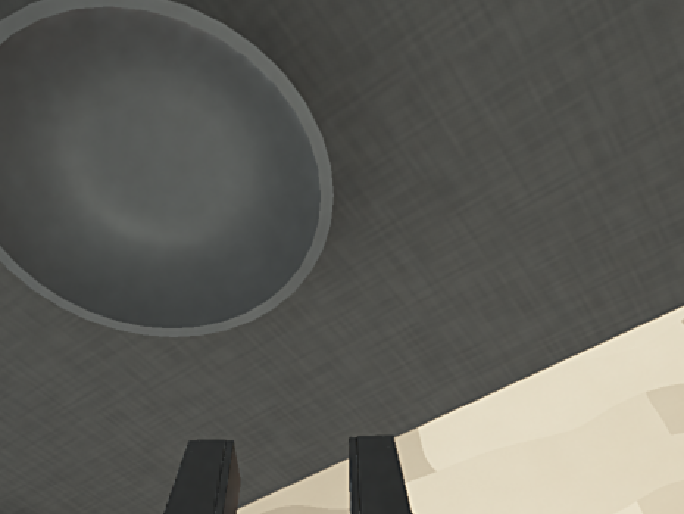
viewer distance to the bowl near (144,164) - 15.8 centimeters.
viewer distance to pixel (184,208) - 16.5 centimeters.
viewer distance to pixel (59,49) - 13.5 centimeters.
